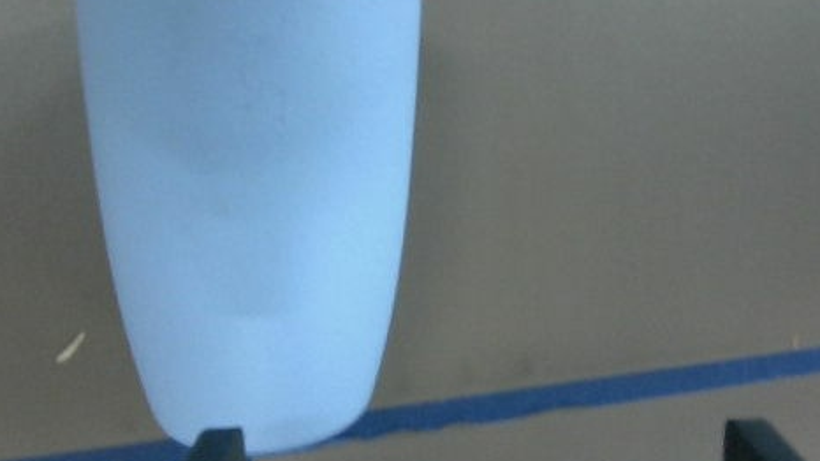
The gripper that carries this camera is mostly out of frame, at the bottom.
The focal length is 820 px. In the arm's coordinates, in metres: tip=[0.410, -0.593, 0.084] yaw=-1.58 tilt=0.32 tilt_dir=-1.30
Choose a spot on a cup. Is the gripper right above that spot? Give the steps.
Cup: at (248, 95)
Where the gripper would land: (370, 341)
Offset right in the image ≈ -0.041 m
Offset up in the image ≈ 0.070 m
Image right, in the arm's axes = (cos(yaw), sin(yaw)) = (cos(-1.58), sin(-1.58)) = (-0.009, -1.000)
Image up, in the arm's axes = (-sin(yaw), cos(yaw)) = (1.000, -0.009)
Move = offset right · image right + offset up · image up = -0.041 · (-0.009, -1.000) + 0.070 · (1.000, -0.009) = (0.070, 0.040) m
Target = tip + move = (0.410, -0.593) + (0.070, 0.040) = (0.480, -0.553) m
Distance to move = √(0.070² + 0.040²) = 0.081 m
Lined up (within 0.02 m)? 0.081 ≥ 0.02, so no
